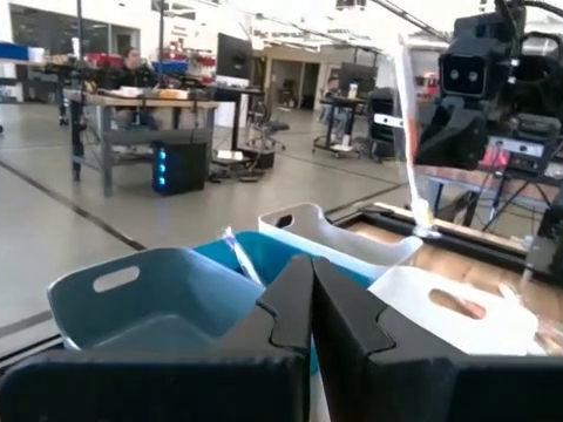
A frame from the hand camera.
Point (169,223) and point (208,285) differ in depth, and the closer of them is point (208,285).
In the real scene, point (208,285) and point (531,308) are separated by 17.9 in, point to point.
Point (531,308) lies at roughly 21.0 in from the camera.
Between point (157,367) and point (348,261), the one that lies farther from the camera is point (348,261).
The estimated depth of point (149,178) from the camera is 158.4 in.
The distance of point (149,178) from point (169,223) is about 50.0 in.
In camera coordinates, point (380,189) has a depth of 178.0 in.
